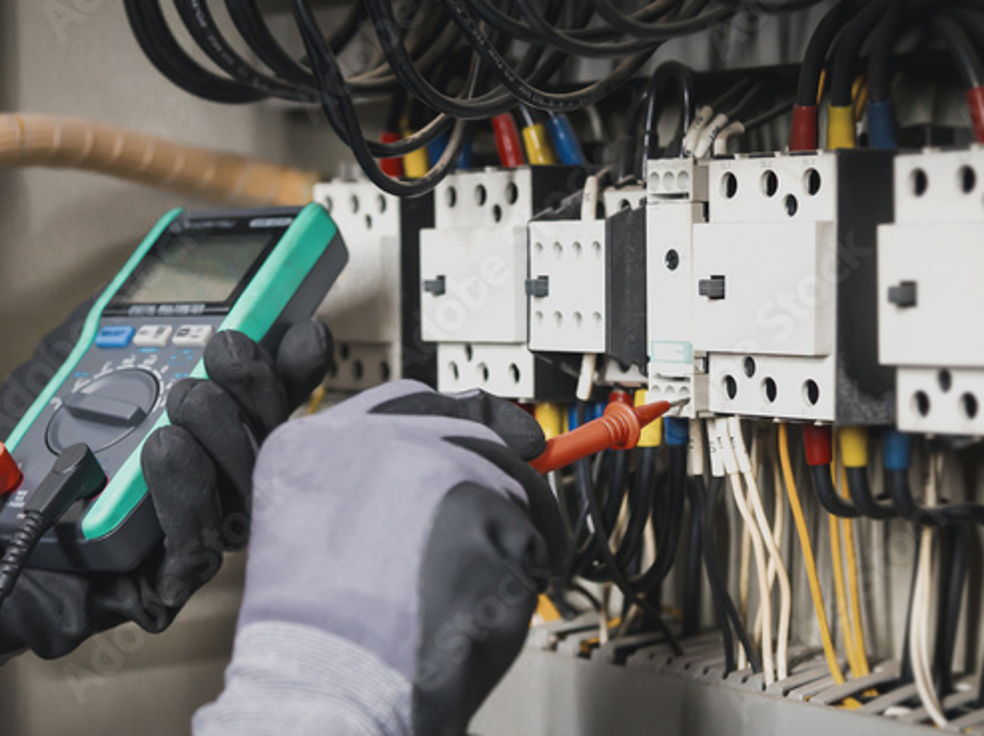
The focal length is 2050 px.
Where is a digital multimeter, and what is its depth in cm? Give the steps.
Location: (158, 356)
Opposite edges: (30, 567), (278, 208)
Apparent size = √((278 - 30)² + (567 - 208)²) = 436 px
Physical size ≈ 15.5 cm
Depth = focal length × physical size / apparent size = 2050 × 15.5 / 436 = 72.9 cm
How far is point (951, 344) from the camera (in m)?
0.628
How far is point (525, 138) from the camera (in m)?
0.778
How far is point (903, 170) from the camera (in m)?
0.652
